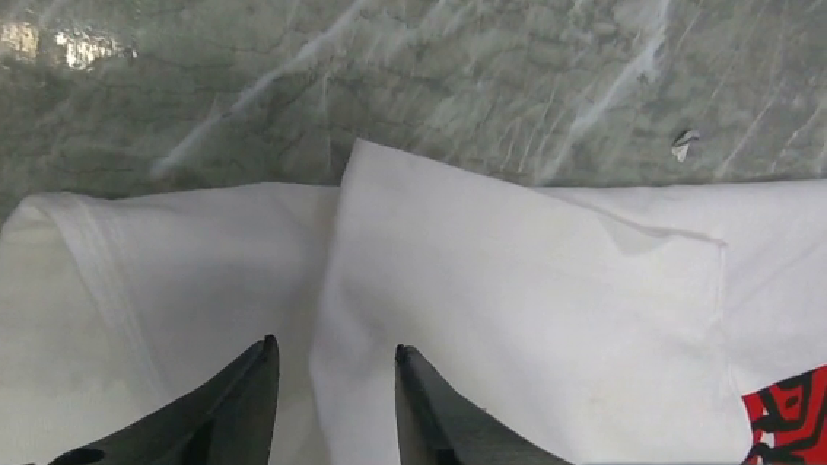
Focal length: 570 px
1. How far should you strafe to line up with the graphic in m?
right 0.233
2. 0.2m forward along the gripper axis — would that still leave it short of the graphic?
No.
